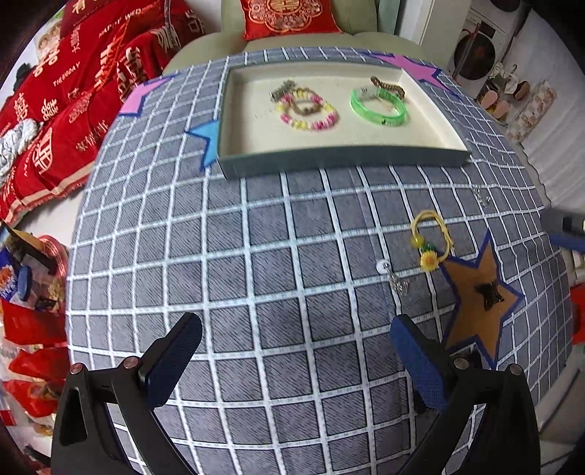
**Question:** I need to know: is the spot at pixel (x=433, y=380) nearer the camera than the spot at pixel (x=421, y=281) is? (yes/no)
**Answer:** yes

**Question:** camera to the spot at pixel (x=187, y=75) distance pls
Give it in centimeters. Round it.
**Answer:** Close to 31 cm.

**Question:** Camera distance of the spot at pixel (x=327, y=278) (centimeters)? Round it.
**Answer:** 18 cm.

